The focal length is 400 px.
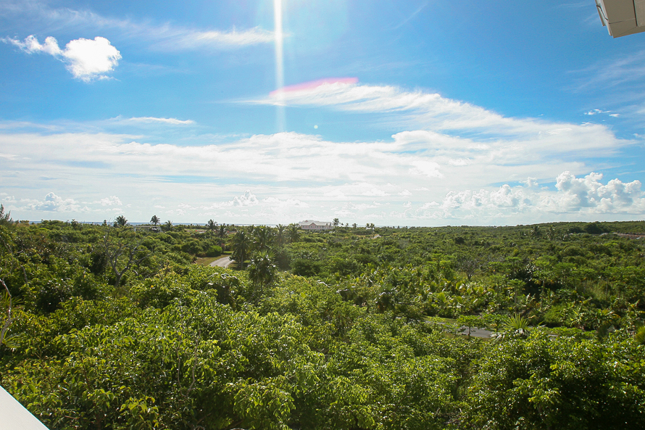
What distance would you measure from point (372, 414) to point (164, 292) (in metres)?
9.04

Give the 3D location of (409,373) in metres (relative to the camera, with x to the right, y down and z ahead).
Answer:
(2.58, 4.69, 11.54)

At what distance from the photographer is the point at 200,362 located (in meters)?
7.45

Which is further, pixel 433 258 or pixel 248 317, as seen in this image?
pixel 433 258

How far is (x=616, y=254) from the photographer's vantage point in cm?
5974

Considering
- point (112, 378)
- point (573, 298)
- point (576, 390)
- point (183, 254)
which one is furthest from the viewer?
point (183, 254)

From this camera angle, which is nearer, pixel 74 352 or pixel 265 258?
pixel 74 352

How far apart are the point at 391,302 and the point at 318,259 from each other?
2361 centimetres

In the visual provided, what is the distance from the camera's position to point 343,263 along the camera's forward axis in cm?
4919

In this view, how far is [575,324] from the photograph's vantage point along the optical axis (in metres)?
29.9

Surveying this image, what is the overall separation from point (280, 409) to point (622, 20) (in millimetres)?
7450

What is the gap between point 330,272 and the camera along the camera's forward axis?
151 ft

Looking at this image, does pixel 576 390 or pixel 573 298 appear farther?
pixel 573 298

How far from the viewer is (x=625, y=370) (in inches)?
345

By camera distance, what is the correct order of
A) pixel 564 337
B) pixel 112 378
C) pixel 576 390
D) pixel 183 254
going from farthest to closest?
pixel 183 254, pixel 564 337, pixel 576 390, pixel 112 378

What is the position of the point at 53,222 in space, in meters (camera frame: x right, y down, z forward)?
(-42.40, 1.45, 64.89)

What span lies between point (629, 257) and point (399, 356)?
60.6 m

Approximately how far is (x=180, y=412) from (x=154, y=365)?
0.98 metres

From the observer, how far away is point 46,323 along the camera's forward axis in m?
11.8

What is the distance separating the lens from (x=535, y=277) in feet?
142

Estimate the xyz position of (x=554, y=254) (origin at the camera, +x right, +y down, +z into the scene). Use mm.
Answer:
(35255, 6145, 58981)

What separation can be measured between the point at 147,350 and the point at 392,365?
7.91 meters

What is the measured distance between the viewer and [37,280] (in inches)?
720
